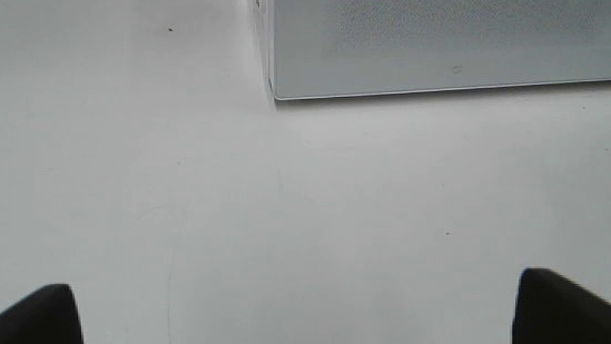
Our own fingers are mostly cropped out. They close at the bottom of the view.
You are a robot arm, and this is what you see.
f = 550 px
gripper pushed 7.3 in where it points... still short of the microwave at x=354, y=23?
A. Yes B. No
A
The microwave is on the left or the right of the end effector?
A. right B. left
A
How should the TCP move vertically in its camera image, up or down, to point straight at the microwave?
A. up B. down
A
